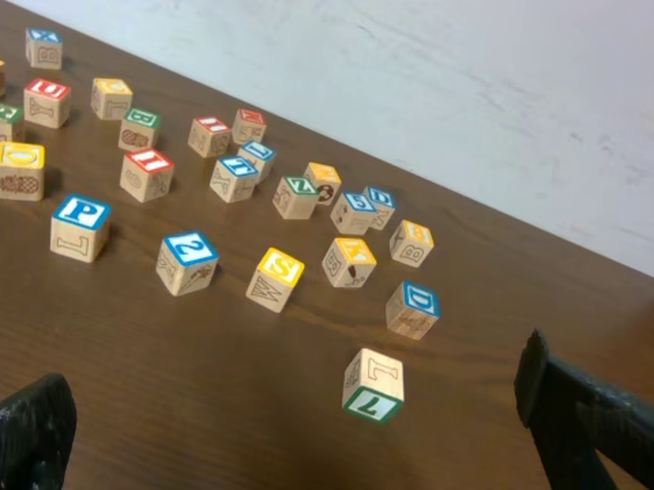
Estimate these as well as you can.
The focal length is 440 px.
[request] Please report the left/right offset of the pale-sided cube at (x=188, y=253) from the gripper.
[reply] Something like 6.7 cm left.
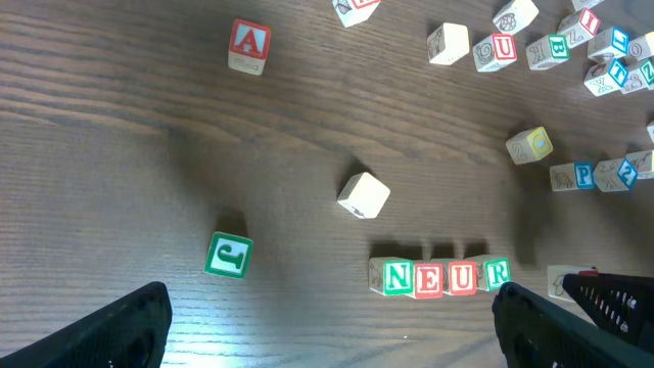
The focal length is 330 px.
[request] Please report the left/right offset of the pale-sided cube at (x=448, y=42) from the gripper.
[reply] Something like 12.0 cm right.
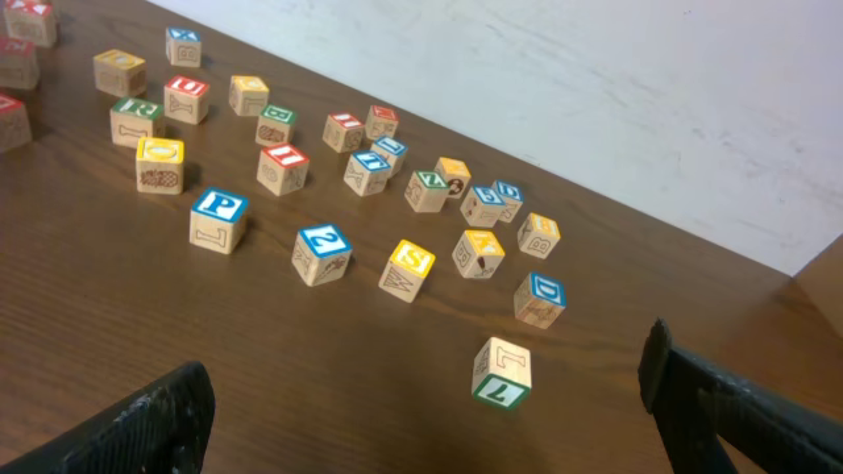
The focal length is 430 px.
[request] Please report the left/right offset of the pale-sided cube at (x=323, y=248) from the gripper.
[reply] Something like 6.6 cm left.
